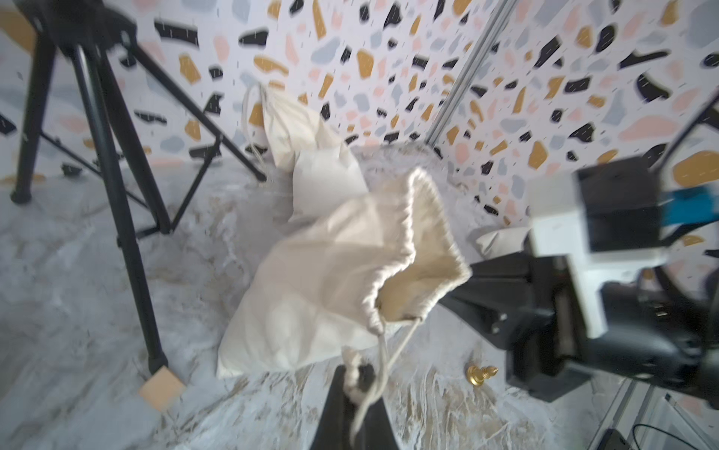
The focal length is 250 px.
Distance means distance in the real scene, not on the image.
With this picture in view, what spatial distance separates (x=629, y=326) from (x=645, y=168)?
95 mm

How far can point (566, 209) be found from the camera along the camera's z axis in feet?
0.38

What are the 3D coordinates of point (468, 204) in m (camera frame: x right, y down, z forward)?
(0.297, -0.050, 0.697)

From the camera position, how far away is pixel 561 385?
161 mm

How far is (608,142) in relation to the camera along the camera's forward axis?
538mm

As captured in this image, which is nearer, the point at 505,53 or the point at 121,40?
the point at 121,40

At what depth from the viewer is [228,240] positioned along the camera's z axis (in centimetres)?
41.6

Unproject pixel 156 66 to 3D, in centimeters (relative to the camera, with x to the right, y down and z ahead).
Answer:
(-19.6, -14.3, 24.5)

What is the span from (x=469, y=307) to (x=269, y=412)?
0.28m

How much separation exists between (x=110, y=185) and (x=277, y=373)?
0.880 feet

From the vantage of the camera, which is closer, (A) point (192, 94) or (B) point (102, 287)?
(B) point (102, 287)

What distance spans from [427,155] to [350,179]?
398 millimetres

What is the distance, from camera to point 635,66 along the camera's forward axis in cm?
49.2

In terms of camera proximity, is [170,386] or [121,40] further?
[170,386]

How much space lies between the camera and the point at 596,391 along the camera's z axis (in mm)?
479

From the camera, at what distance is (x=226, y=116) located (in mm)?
480

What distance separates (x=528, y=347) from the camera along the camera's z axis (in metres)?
0.17
